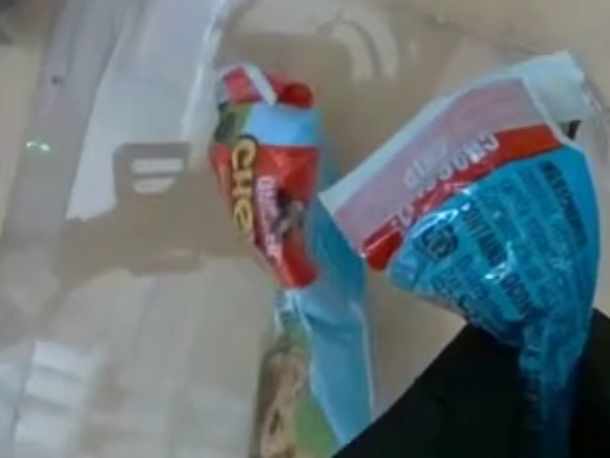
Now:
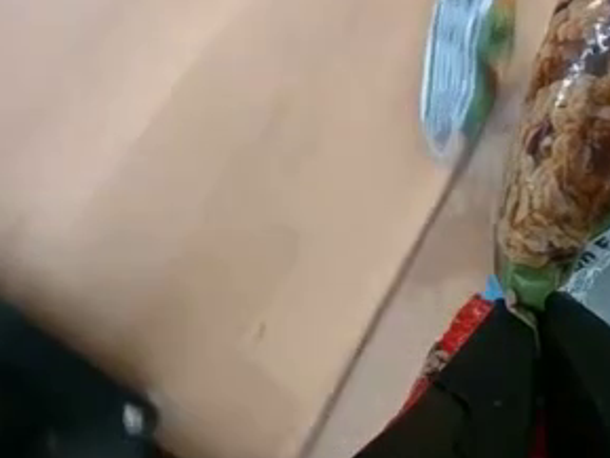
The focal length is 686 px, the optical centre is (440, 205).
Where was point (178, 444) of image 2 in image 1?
out of view
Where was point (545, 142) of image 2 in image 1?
moved
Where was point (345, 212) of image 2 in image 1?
out of view
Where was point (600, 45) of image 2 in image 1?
moved
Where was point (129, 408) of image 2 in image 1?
out of view
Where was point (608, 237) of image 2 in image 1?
moved
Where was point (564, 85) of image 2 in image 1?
moved
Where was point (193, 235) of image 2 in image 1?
out of view
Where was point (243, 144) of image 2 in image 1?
out of view
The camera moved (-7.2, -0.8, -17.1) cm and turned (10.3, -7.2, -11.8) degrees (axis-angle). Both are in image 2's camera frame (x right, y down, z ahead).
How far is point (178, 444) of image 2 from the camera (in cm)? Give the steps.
Match in image 1: out of view, so can't triangulate
Depth ≈ 33.3 cm
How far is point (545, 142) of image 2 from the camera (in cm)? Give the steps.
Match in image 1: it moved, so can't triangulate
Depth ≈ 10.0 cm
